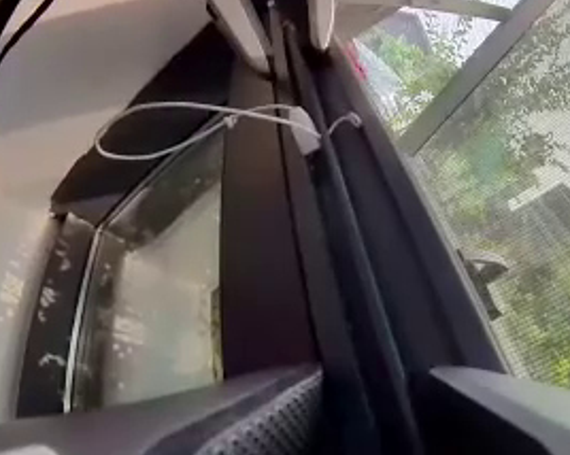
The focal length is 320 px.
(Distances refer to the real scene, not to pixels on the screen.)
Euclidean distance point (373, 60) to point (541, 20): 31.7 cm
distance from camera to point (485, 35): 45.1 cm
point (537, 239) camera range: 37.4 cm
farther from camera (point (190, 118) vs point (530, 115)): point (190, 118)
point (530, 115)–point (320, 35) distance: 41.1 cm
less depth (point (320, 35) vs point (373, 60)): point (320, 35)
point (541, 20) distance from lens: 38.0 cm
